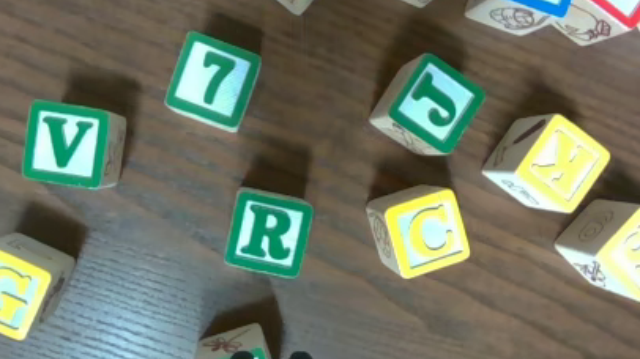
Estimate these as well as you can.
Query: Suppose the robot spins its wrist half a turn around the camera's viewing axis. Would the yellow block at pixel (x=424, y=222) then appear left or right of the green-framed cube at pixel (x=218, y=68)?
A. left B. right
Result: A
Query: Between the claim that the yellow block at pixel (x=424, y=222) is further left than the green-framed cube at pixel (x=218, y=68) and the claim that the green-framed cube at pixel (x=218, y=68) is further left than the yellow block at pixel (x=424, y=222), which is mistaken, the first claim or the second claim?
A. the second claim B. the first claim
Result: B
Query: Which way should the green block at pixel (x=74, y=145) slide to get farther from the centre of the photo, left or right?
A. left B. right
Result: A
